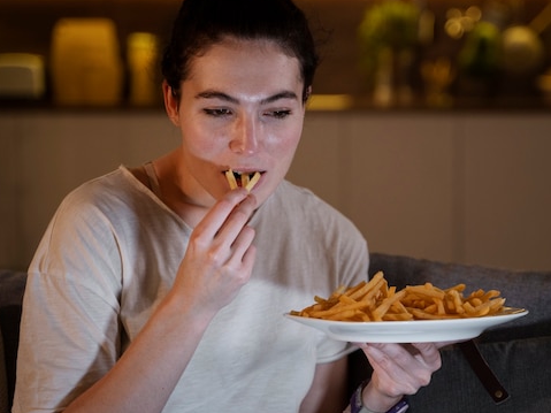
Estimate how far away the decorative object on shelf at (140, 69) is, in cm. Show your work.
Endpoints: (142, 32), (142, 107)
Actual span: about 40.4 cm
Span in pixels = 107 - 32 = 75 px
Focal length: about 1000 px
Depth = focal length * actual span / span in pixels = 1000 * 40.4 / 75 = 538.7 cm
